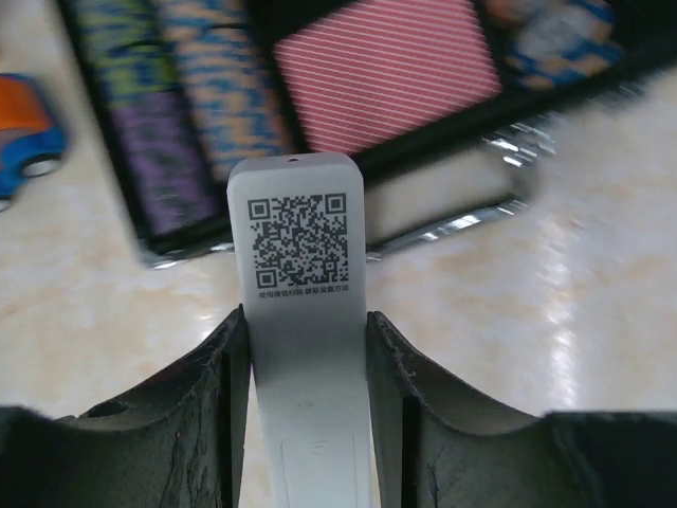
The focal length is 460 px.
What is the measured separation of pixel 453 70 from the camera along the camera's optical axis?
21.3cm

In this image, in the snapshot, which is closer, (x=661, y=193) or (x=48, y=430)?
(x=48, y=430)

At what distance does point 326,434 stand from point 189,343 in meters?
0.160

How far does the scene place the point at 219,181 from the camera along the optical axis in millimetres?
223

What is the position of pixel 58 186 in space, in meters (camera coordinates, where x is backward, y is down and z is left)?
(-0.289, -0.044, 0.182)

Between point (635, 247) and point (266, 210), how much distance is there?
193mm

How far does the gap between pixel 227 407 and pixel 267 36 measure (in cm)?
19.6

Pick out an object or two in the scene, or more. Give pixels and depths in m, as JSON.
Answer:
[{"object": "white remote control", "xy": [304, 318], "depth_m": 0.131}]

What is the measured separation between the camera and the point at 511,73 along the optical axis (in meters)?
0.205

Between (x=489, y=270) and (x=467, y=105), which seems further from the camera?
(x=489, y=270)

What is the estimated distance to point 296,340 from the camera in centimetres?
13.3

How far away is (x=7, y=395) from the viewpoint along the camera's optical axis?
1.026ft

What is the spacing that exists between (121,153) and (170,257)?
6.2 cm

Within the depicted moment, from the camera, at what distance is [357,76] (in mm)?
223

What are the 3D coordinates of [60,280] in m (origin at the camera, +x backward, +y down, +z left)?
(-0.295, 0.018, 0.184)

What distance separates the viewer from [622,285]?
226 mm

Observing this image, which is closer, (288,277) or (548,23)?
(288,277)

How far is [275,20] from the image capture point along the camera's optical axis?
0.227 meters
